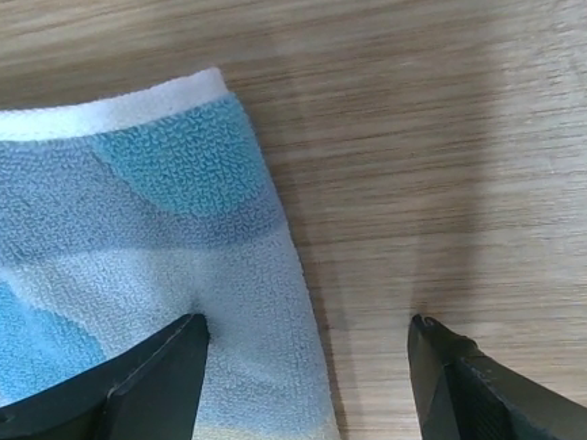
[INFO] gripper approach offset of the light blue towel near 49,234: 1.1cm
[INFO] the light blue towel near 49,234 sideways distance from gripper: 6.6cm left
